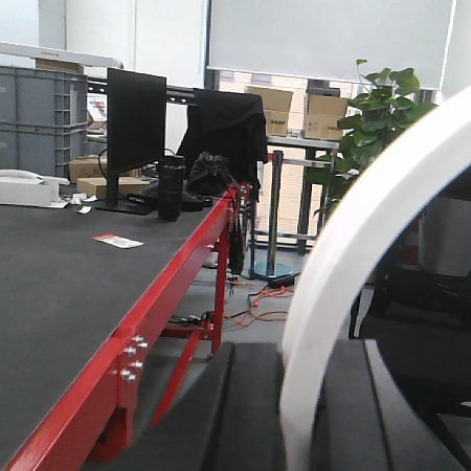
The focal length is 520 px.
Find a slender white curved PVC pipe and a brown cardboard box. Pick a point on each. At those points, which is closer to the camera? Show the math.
Slender white curved PVC pipe: pixel (427, 157), depth ≈ 8.1 cm
Brown cardboard box: pixel (324, 110), depth ≈ 331.4 cm
Comparison: 8.1 < 331.4
Closer to the camera: slender white curved PVC pipe
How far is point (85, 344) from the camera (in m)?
0.846
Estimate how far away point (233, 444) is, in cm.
8.2
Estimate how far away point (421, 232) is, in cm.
203.9
